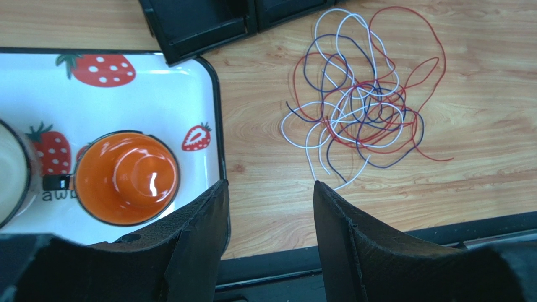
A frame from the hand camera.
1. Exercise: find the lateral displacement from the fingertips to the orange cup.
left 16.8 centimeters
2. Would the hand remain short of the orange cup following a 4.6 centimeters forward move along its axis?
yes
